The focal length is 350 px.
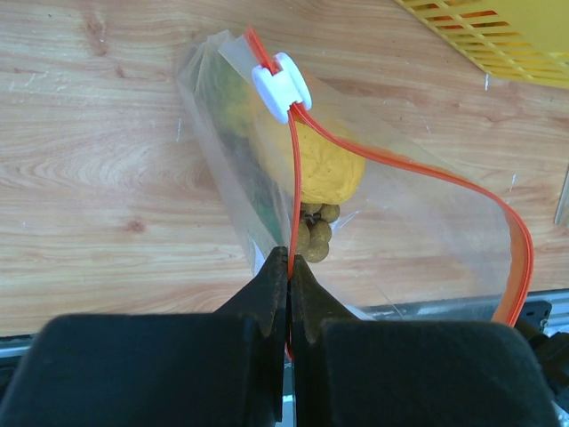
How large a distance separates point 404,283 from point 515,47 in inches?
11.50

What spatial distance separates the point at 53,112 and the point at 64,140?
2.4cm

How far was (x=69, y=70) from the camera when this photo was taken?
0.286 m

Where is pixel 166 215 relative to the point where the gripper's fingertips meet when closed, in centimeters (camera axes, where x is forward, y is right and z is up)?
(19.8, -12.3, 1.9)

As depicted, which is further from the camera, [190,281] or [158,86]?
[190,281]

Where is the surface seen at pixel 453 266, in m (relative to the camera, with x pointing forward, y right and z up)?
(0.479, 0.227, -0.069)

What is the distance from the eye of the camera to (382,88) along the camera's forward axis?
0.365m

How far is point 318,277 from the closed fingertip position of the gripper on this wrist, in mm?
281

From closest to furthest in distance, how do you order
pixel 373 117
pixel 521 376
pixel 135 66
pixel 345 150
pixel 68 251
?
pixel 521 376, pixel 345 150, pixel 135 66, pixel 68 251, pixel 373 117

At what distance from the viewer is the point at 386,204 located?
0.414m

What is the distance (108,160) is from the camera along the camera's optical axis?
0.316 meters

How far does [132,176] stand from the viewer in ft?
1.071

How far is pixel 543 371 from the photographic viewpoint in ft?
1.384

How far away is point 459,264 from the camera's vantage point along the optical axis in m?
0.481

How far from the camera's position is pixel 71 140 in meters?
0.303

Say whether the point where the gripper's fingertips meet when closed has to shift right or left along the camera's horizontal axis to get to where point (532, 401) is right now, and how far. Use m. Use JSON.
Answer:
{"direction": "right", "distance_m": 0.022}

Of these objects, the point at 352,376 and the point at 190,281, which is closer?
the point at 352,376

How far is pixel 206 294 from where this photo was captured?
0.388m

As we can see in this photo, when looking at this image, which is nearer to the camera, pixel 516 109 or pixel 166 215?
pixel 166 215

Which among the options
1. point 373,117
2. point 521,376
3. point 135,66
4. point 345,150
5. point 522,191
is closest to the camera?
point 521,376

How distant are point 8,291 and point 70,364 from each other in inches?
15.52

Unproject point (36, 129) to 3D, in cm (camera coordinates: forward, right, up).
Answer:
(29.3, -21.7, 7.4)

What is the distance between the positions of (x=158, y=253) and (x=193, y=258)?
0.116 feet

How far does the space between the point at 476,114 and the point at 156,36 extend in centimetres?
35.4

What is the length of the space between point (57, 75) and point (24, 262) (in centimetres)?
17.6

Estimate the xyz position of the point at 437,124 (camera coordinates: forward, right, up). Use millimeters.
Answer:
(397, 170, 106)

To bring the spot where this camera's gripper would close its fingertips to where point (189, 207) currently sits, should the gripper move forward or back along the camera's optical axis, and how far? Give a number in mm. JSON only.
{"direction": "forward", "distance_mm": 202}
